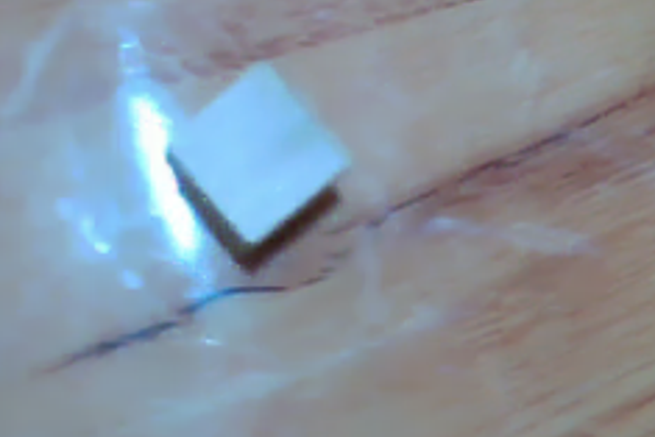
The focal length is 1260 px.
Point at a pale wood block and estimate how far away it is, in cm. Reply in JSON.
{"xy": [257, 154], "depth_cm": 27.4}
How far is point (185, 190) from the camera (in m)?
0.297
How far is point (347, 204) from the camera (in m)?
0.304
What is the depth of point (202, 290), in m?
0.302
